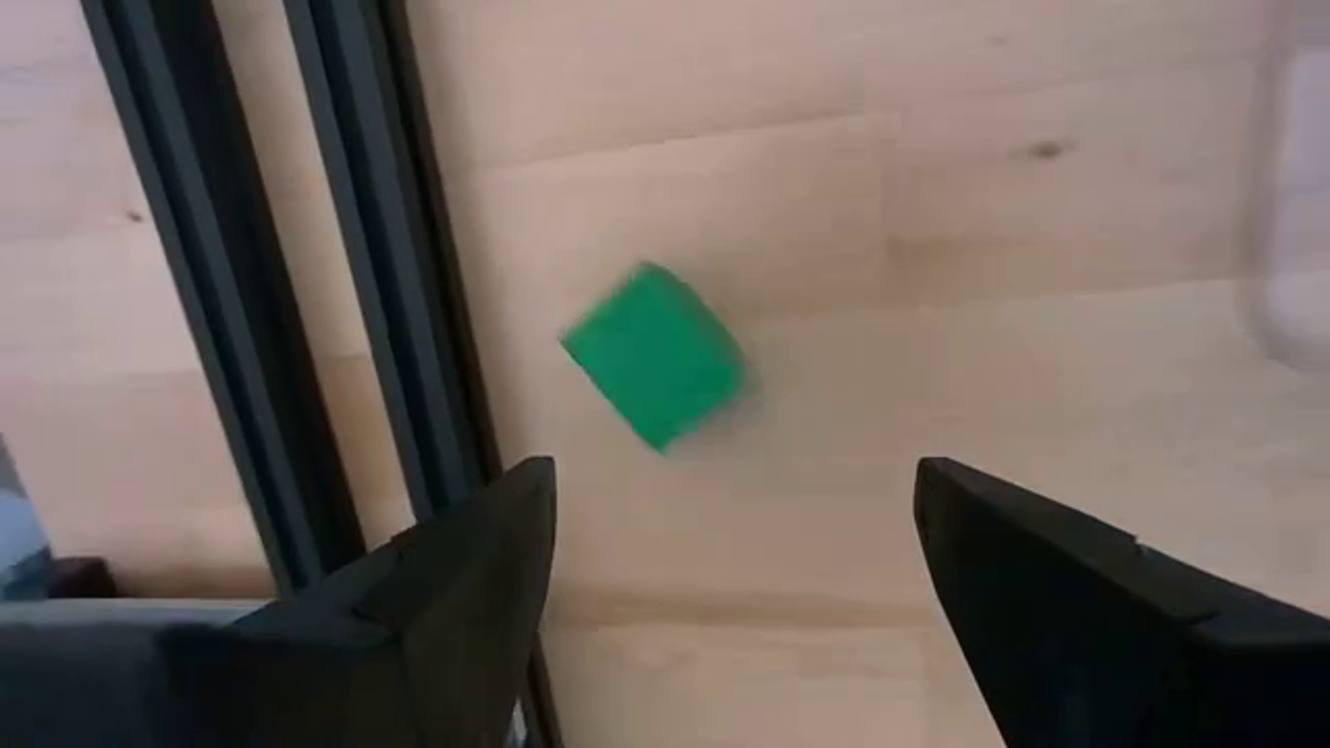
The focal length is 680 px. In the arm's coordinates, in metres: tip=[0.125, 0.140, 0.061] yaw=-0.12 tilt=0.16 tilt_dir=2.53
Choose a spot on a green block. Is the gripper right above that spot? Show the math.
Green block: at (655, 354)
Going straight down, the gripper lands at: (747, 377)
Offset right in the image ≈ -0.022 m
Offset up in the image ≈ 0.010 m
Image right, in the arm's axes = (cos(yaw), sin(yaw)) = (cos(-0.12), sin(-0.12)) = (0.993, -0.120)
Image up, in the arm's axes = (-sin(yaw), cos(yaw)) = (0.120, 0.993)
Move = offset right · image right + offset up · image up = -0.022 · (0.993, -0.120) + 0.010 · (0.120, 0.993) = (-0.021, 0.013) m
Target = tip + move = (0.125, 0.140) + (-0.021, 0.013) = (0.104, 0.153) m
Distance to move = √((-0.021)² + 0.013²) = 0.025 m
Lined up (within 0.02 m)? 0.025 ≥ 0.02, so no
